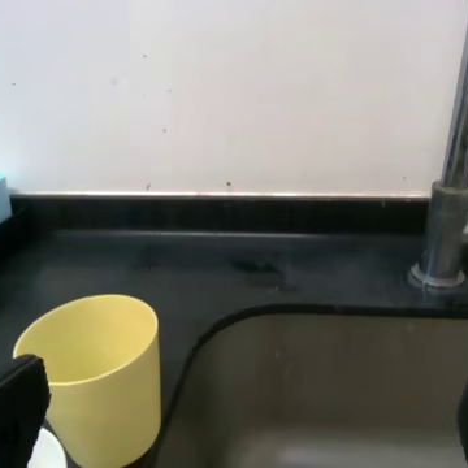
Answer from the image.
As seen in the frame, on which horizontal side of the fingertips is the tap at x=458, y=226?
Right.
To bring the yellow cup at x=91, y=338 to the tap at x=458, y=226, should the robot move it toward the left or the right side of the image?
Right.
The yellow cup at x=91, y=338 doesn't move. Which direction in the frame, up or down, does the tap at x=458, y=226 have to travel to reach it?
Down.
